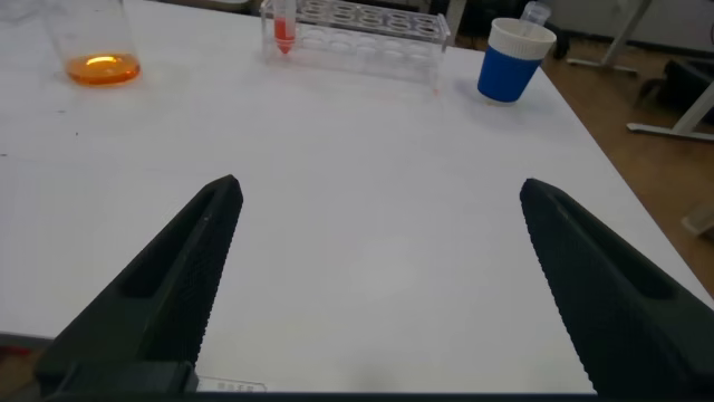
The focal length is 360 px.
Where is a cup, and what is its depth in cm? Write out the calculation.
Location: (521, 40)
Edge pixels: (506, 102), (526, 21)
Apparent size = √((526 − 506)² + (102 − 21)²) = 83 px
Real size ≈ 10.3 cm
Distance = focal length × real size ÷ apparent size = 360 × 10.3 ÷ 83 = 44.7 cm
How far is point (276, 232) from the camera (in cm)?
28.8
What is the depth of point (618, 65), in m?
2.834
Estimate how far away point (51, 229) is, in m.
0.264
